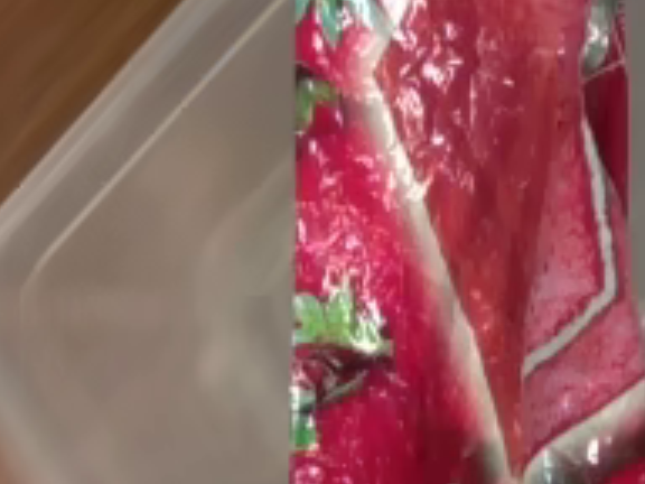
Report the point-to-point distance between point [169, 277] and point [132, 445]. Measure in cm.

5.2

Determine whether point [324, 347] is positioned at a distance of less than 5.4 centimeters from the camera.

No.

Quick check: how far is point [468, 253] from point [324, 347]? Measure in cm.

1.4

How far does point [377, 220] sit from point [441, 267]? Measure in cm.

0.6

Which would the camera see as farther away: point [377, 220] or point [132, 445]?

point [132, 445]

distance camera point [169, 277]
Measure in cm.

31.9

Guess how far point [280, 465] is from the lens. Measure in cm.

31.3

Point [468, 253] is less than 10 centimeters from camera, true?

Yes.

